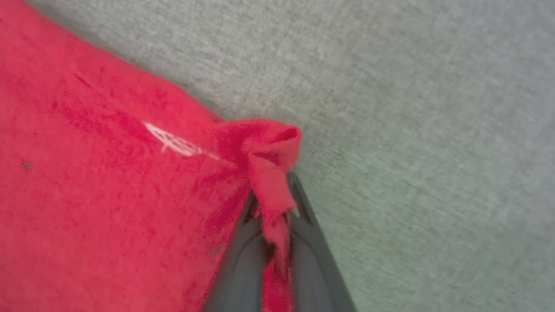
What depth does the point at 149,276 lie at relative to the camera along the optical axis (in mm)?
105

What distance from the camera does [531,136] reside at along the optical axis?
0.104m

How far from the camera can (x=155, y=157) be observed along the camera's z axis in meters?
0.099

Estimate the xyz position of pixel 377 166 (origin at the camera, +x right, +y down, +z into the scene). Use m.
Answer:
(0.036, 0.004, 0.104)

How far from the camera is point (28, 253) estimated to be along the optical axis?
0.336 feet

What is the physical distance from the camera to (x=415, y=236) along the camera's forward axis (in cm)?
10.8

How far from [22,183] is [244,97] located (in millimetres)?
86

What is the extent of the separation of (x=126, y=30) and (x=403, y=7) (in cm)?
9.3

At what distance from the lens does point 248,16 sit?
96 millimetres

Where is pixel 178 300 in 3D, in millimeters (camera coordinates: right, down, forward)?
(-38, 55, 106)

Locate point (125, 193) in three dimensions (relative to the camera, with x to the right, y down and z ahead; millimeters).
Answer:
(-54, 13, 101)

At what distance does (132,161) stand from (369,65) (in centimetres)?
8.8

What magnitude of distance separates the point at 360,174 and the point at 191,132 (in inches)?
2.39

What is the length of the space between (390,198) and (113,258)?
104 mm

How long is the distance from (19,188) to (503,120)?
6.90 inches

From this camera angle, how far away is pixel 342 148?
102 mm

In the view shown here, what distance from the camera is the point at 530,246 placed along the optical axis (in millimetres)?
110

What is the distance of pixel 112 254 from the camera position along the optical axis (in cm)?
10.4
